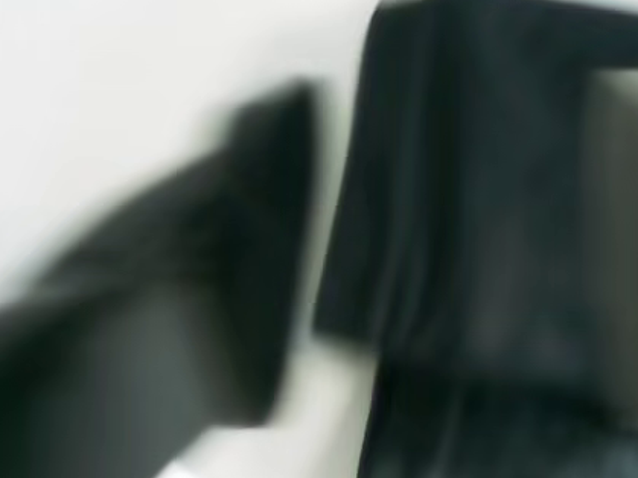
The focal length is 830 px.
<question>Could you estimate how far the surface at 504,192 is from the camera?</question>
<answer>0.220 meters</answer>
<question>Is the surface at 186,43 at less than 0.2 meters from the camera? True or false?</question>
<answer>false</answer>
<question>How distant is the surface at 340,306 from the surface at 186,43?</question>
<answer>0.092 meters</answer>
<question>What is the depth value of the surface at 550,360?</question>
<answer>0.209 meters</answer>
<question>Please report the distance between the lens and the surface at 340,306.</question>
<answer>0.222 meters</answer>
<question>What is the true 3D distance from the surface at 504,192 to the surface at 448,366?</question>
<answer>0.049 meters</answer>
